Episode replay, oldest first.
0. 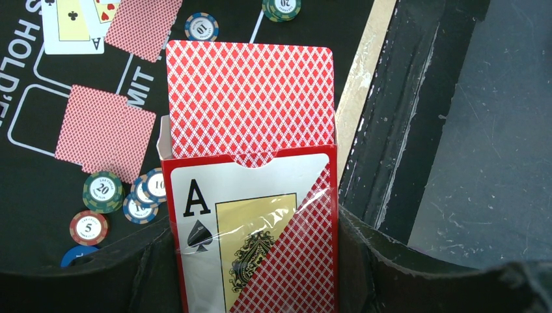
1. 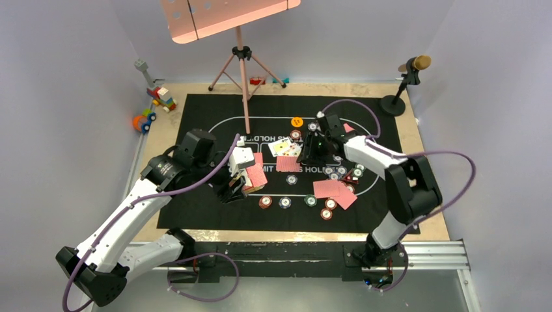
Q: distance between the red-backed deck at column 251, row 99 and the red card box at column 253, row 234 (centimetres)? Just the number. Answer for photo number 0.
5.0

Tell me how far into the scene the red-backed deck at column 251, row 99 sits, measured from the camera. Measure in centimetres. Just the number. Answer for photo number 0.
10.3

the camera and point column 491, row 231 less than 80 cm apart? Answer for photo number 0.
Yes.

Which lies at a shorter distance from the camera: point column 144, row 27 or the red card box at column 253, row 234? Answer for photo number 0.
red card box at column 253, row 234

